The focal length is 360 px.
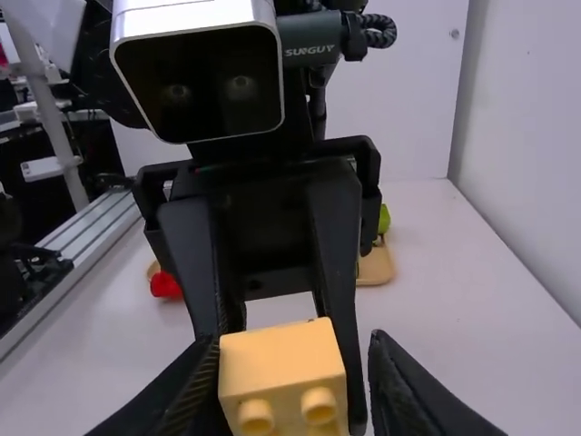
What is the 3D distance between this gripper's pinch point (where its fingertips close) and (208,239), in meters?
0.047

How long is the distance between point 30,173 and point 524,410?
1.229 m

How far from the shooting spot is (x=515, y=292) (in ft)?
1.562

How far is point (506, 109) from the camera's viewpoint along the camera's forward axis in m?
0.619

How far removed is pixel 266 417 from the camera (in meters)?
0.081

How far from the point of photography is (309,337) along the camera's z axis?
91 mm

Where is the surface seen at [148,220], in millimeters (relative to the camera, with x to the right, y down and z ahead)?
(-58, -1, 144)

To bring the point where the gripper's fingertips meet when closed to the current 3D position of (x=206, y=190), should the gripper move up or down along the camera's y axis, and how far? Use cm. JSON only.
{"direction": "up", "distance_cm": 4.6}

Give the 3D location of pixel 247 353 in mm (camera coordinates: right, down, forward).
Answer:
(-11, 33, 90)

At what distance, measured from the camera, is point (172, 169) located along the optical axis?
0.472ft

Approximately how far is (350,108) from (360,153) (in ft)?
2.259

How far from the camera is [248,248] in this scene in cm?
15.0

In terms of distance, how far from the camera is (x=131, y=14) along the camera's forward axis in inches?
3.27

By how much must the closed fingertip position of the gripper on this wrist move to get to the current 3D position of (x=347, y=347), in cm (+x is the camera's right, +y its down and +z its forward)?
(1.5, 0.1, 0.6)

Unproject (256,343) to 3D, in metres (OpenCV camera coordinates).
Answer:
(-0.009, 0.031, 0.092)

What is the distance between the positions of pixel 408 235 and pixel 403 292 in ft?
0.529

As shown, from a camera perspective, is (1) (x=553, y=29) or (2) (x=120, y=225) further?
(2) (x=120, y=225)

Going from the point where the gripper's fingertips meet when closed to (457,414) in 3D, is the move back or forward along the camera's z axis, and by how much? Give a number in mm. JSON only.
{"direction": "back", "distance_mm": 39}

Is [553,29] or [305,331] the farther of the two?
[553,29]

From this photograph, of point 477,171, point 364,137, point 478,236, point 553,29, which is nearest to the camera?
point 364,137

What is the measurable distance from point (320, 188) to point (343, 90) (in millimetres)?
713

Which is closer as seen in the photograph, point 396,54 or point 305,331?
point 305,331

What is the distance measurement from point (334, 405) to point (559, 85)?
579 millimetres

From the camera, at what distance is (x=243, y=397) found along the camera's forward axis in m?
0.083

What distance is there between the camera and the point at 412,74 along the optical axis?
754 mm

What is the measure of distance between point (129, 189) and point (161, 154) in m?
0.112

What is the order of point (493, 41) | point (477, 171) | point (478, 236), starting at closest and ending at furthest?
1. point (478, 236)
2. point (493, 41)
3. point (477, 171)
